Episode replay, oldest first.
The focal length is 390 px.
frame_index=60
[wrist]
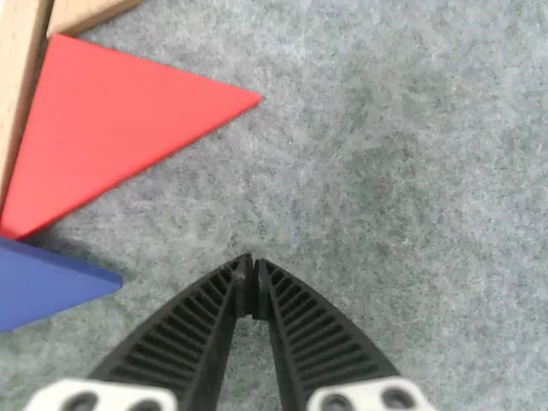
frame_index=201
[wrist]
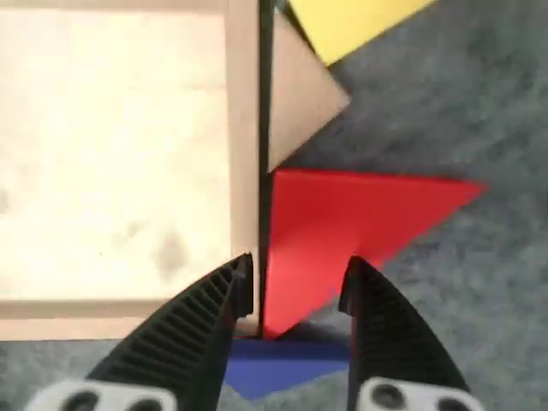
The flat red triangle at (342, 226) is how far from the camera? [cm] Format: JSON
{"estimate_cm": 13.3}

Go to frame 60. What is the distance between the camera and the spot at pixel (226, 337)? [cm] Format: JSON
{"estimate_cm": 10.6}

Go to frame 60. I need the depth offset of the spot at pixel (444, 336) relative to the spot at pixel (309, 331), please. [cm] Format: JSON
{"estimate_cm": 7.1}

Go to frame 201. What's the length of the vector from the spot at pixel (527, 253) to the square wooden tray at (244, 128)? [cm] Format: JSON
{"estimate_cm": 11.7}

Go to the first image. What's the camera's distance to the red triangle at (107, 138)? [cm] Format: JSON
{"estimate_cm": 13.4}

